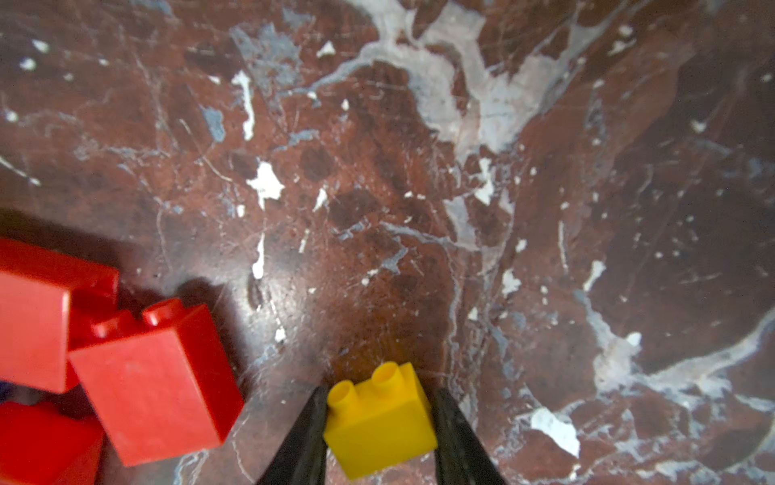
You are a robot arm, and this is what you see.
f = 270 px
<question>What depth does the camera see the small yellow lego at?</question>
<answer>0.080 metres</answer>
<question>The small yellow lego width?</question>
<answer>0.031 metres</answer>
